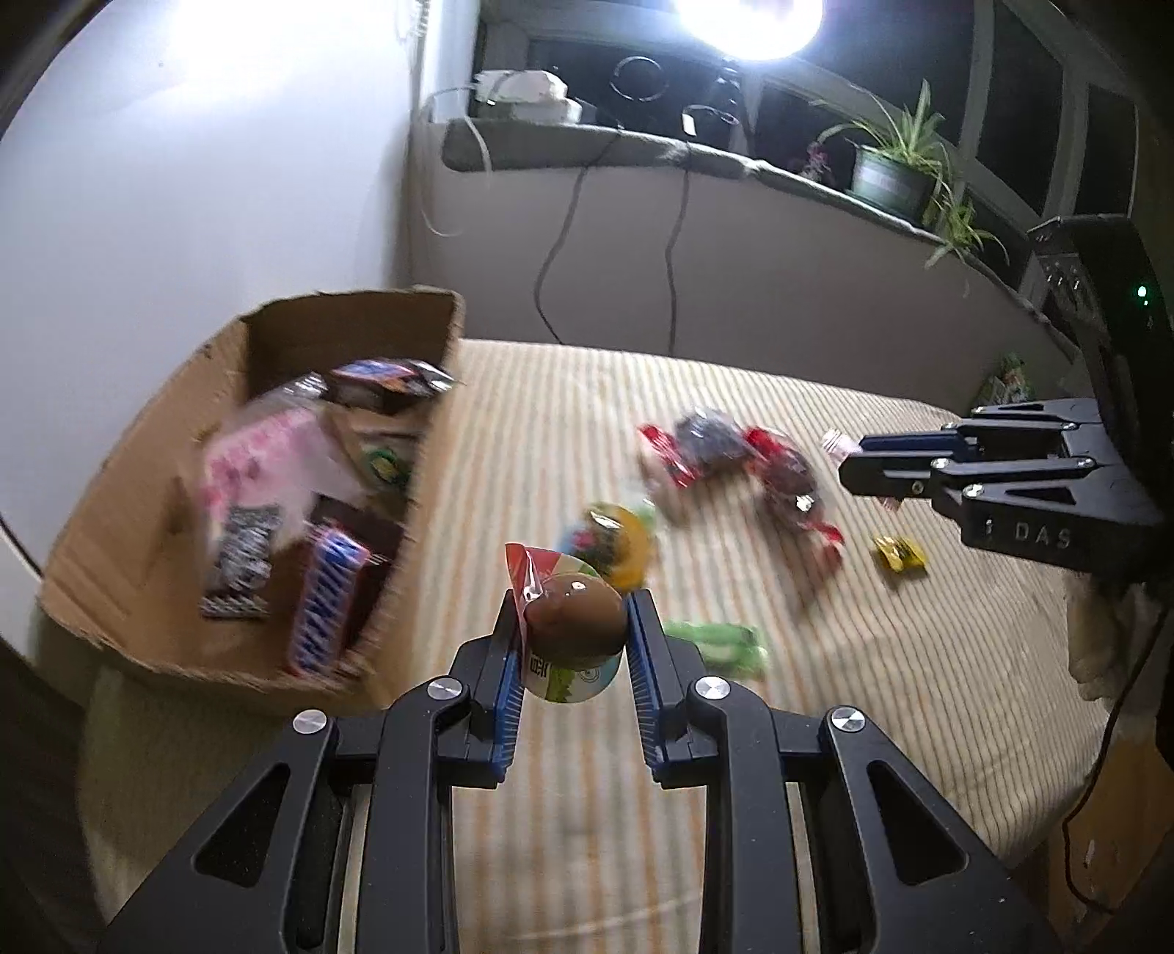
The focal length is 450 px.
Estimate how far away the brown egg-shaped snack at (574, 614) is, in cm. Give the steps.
Actual span ≈ 2.3 cm
Edge pixels: (570, 573), (581, 670)
Apparent span = √((581 - 570)² + (670 - 573)²) = 98 px
Depth = focal length × actual span / apparent span = 450 × 2.3 / 98 = 10.6 cm
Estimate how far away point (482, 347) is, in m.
0.337
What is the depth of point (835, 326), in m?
0.627
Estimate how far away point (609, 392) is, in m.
0.311
